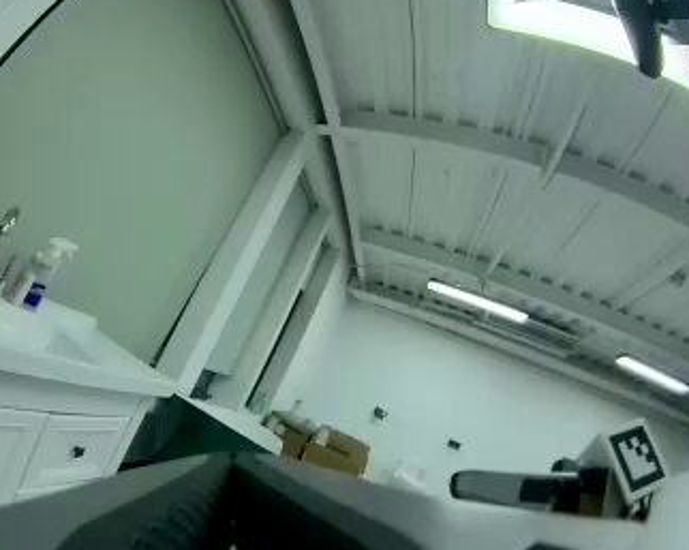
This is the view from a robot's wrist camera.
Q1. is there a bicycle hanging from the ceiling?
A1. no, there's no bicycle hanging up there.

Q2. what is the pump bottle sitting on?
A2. it's sitting on the white sink counter.

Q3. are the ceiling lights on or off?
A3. the ceiling lights are on.

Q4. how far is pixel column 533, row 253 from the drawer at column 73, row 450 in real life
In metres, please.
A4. About 3.90m

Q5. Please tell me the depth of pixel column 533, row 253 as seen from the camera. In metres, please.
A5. About 3.36m

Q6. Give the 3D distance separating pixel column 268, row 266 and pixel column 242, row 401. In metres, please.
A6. About 1.24m

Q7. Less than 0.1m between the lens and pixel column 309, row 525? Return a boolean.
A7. True

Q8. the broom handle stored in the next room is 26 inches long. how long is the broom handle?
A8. the broom handle is 26 inches long.

